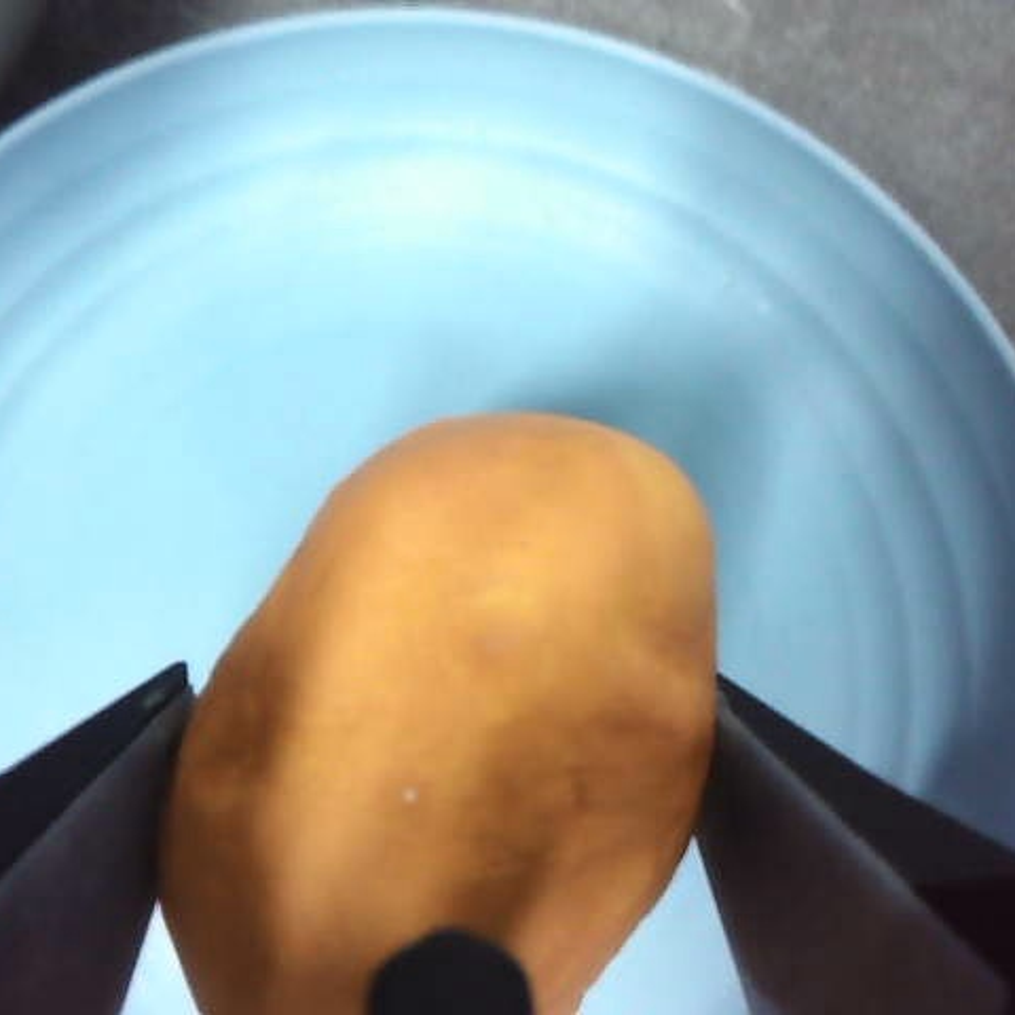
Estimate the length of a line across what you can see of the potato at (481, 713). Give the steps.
Actual size ≈ 6.0 cm
Opposite edges: (193, 713), (715, 713)
Size in the image = 715 − 193 = 522 px
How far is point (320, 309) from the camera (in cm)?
16.0
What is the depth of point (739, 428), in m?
0.15
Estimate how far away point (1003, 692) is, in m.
0.14
